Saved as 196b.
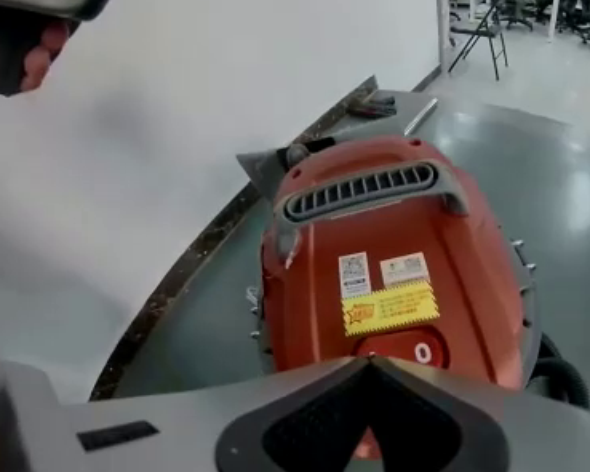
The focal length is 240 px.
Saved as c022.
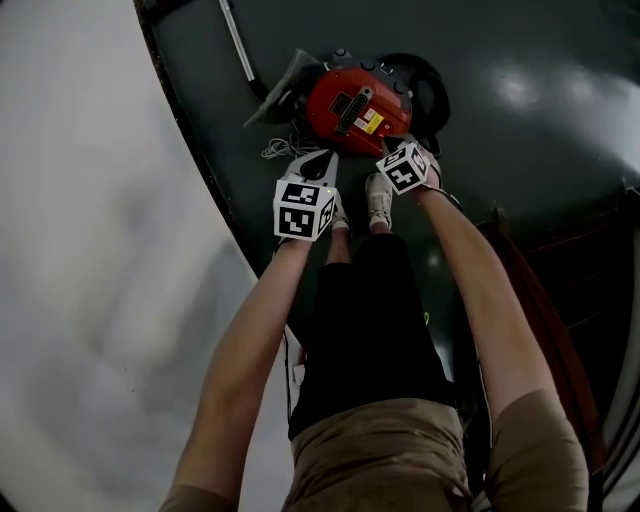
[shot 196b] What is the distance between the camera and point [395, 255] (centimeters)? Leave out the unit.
15.9
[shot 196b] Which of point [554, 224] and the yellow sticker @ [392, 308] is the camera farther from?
point [554, 224]
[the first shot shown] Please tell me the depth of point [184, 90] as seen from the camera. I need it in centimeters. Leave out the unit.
67.3
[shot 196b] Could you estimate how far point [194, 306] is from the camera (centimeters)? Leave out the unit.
81.5
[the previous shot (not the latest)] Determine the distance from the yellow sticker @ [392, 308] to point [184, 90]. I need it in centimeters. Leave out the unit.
81.5
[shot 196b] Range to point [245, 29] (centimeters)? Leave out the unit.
68.6
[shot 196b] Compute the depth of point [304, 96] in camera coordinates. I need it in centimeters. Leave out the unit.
94.6
